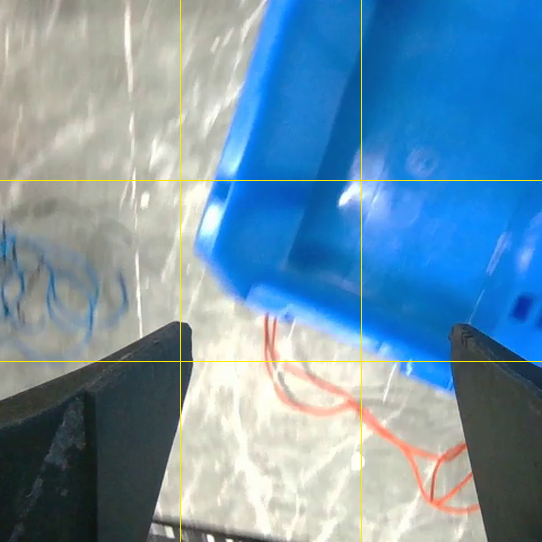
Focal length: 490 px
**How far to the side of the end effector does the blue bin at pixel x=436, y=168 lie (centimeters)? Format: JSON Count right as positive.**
{"right_cm": 6.7}

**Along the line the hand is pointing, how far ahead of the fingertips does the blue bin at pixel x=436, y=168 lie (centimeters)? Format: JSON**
{"value_cm": 16.2}

